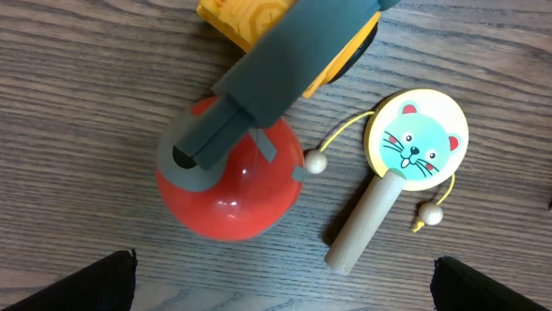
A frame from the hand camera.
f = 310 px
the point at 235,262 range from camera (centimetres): 17.4
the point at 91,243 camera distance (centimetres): 17.1
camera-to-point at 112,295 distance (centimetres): 8.4
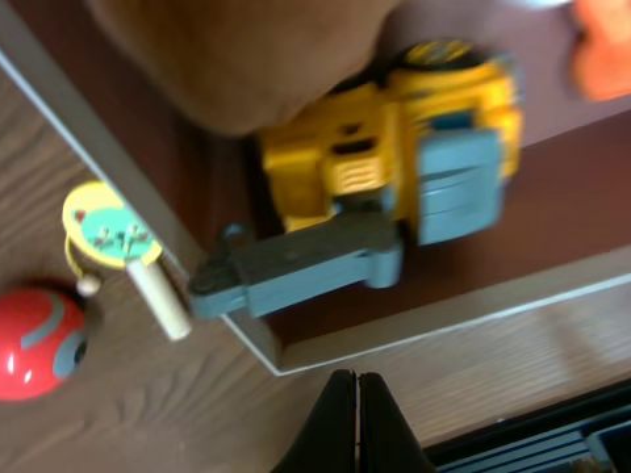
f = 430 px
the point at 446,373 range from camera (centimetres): 30.6
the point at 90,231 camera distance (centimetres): 23.1
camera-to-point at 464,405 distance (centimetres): 33.0
